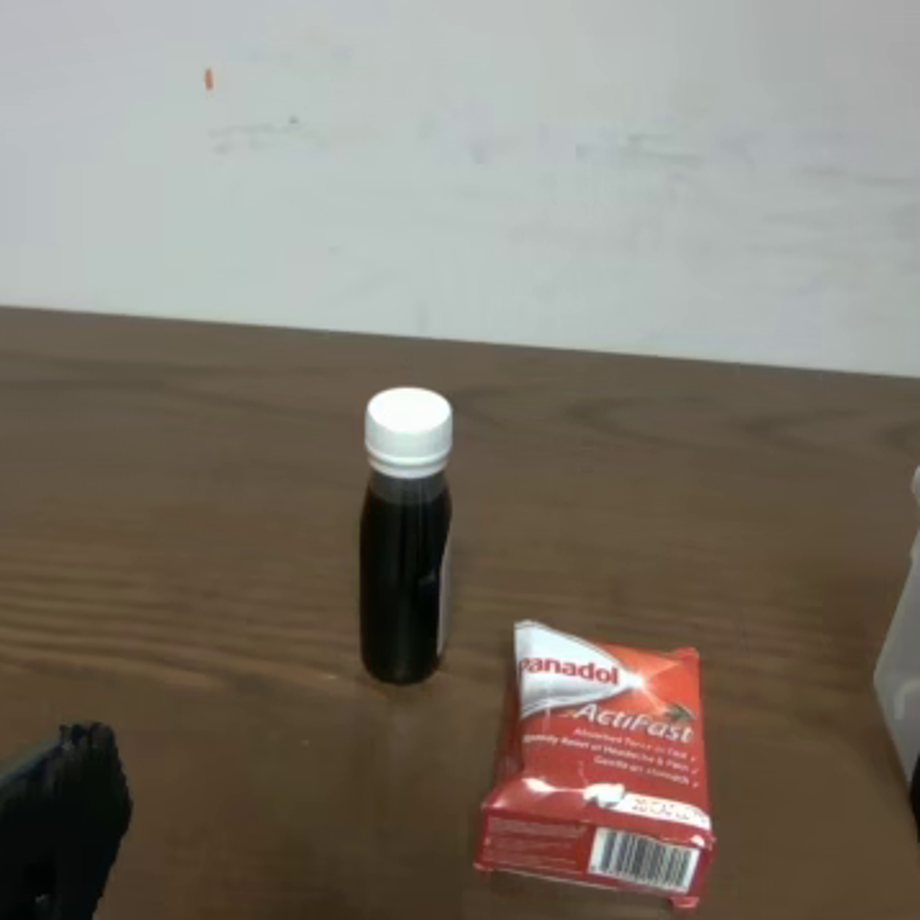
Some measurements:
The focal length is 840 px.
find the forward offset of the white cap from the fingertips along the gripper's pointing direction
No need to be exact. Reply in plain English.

Along the tool axis, the white cap sits beyond the tool tip by 189 millimeters.

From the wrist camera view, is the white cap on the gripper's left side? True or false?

true

